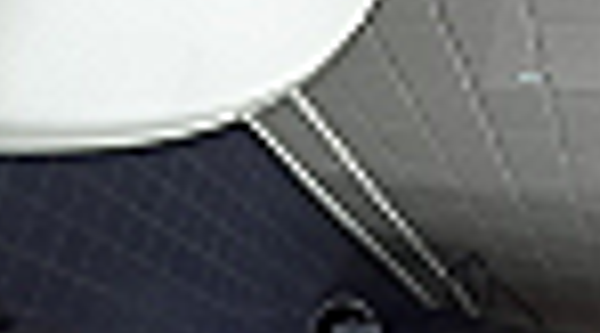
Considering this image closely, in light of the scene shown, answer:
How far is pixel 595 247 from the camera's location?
1.21m

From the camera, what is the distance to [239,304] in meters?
1.09

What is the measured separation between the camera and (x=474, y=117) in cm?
90.6

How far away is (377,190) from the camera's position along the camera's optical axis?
1.23 m

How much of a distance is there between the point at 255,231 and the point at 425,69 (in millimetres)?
417

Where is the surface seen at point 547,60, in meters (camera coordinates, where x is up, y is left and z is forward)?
(0.103, -0.238, 0.748)

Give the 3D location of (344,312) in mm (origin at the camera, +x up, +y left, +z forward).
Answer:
(-262, -76, 1322)

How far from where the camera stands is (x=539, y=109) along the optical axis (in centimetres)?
84.2

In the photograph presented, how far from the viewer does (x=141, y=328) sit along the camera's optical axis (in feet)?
2.90

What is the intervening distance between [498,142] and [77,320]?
55.5 cm

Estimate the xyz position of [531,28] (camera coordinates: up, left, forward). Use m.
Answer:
(0.128, -0.210, 0.708)

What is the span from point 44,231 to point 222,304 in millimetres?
387

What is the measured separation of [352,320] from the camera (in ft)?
4.27

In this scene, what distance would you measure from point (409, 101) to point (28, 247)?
1.575 feet

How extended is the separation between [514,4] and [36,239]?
1.676 ft

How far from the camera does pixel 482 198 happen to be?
1.15 metres

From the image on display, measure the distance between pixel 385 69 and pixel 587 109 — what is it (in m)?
0.21

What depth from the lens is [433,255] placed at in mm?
1497
